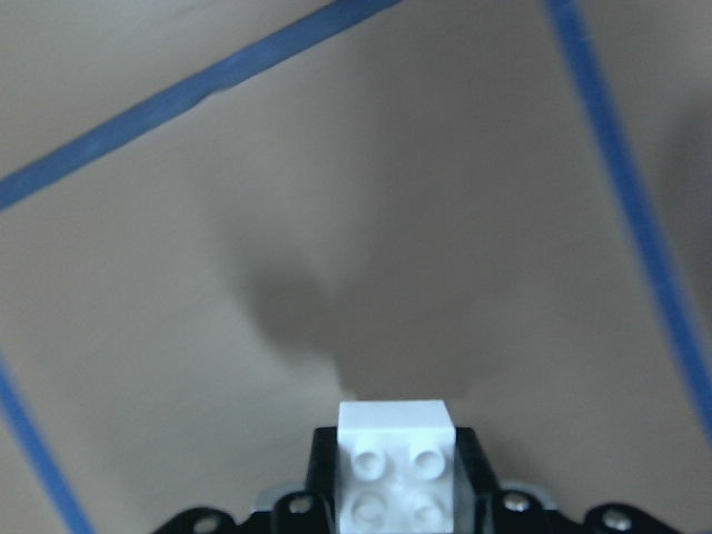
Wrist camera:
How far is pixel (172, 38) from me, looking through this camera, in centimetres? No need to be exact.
19 cm

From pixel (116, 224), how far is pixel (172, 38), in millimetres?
73 mm

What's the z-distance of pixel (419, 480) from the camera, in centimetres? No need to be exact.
14 cm

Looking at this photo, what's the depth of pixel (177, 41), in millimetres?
190 mm

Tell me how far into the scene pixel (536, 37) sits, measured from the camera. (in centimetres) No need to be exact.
19 cm

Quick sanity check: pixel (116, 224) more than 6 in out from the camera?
yes

